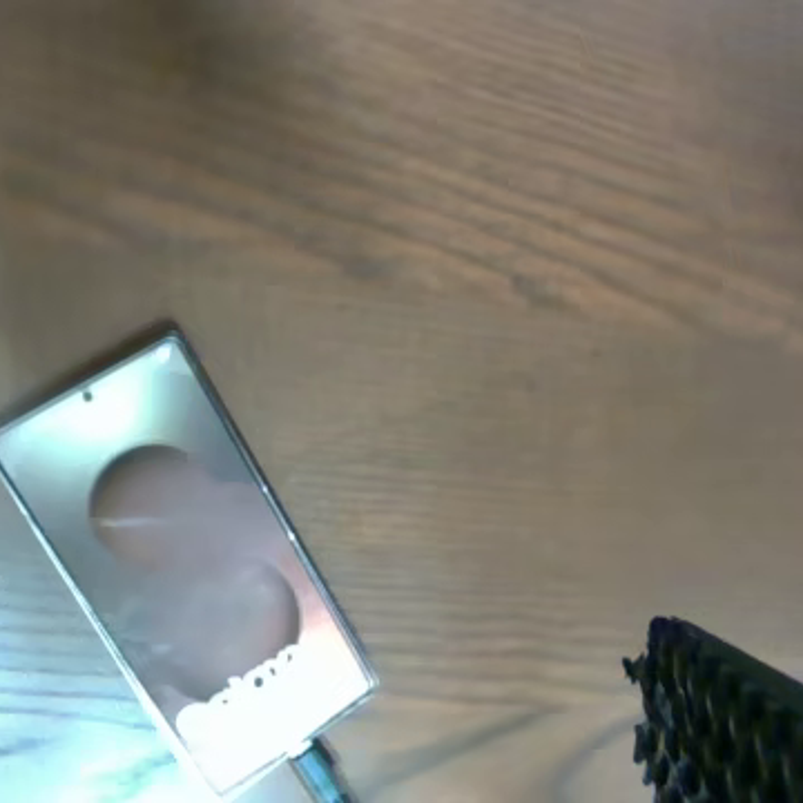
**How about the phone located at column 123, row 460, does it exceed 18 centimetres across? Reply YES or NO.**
NO

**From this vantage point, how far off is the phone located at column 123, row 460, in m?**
approximately 0.258 metres

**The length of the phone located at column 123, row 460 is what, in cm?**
approximately 16.6 centimetres

